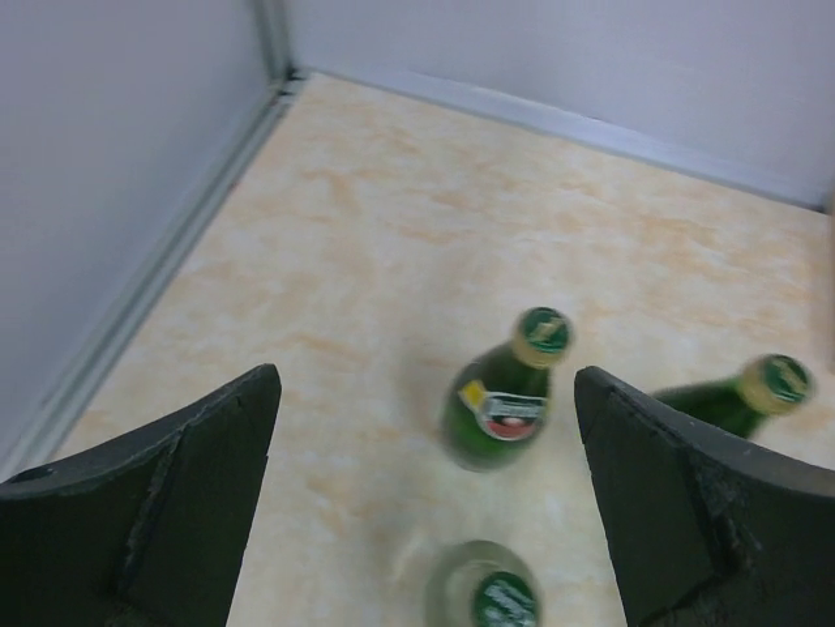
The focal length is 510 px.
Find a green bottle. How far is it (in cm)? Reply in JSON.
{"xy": [497, 399], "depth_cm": 28.3}
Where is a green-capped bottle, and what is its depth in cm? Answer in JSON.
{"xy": [479, 587], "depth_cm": 20.3}
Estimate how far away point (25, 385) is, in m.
0.407
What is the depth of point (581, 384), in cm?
14.5
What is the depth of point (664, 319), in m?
0.467
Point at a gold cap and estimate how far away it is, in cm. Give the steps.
Pixel: (543, 336)
Opposite edges: (528, 365), (555, 310)
Span in pixels = √((555 - 528)² + (365 - 310)²) = 61 px
True span ≈ 2.9 cm
Distance = focal length × true span / span in pixels = 510 × 2.9 / 61 = 24.2 cm
